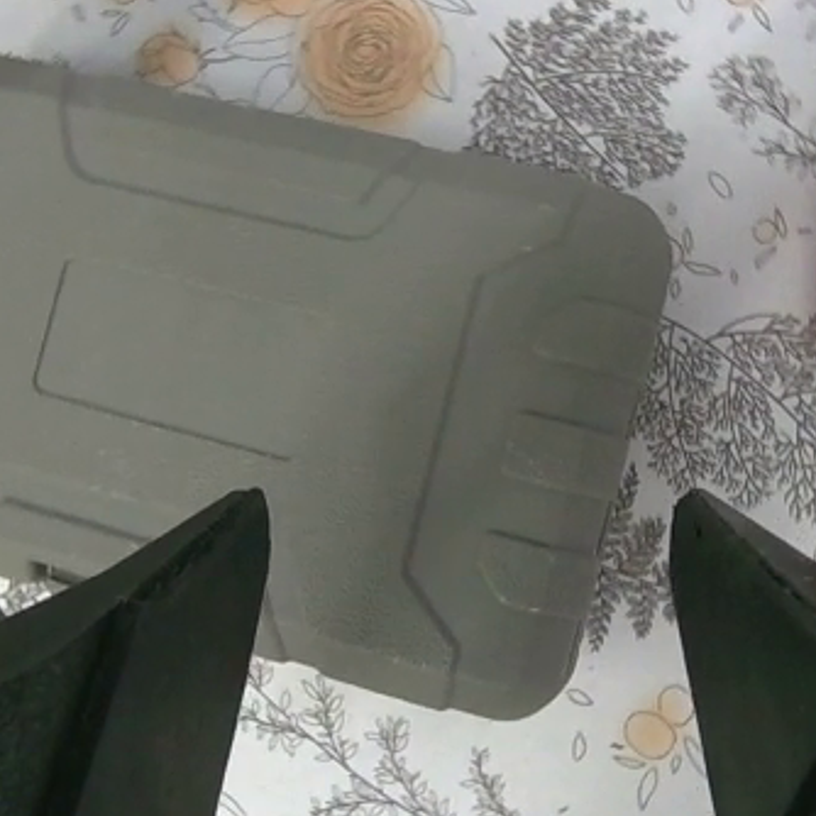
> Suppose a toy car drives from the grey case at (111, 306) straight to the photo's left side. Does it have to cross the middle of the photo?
no
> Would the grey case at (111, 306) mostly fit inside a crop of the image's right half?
no
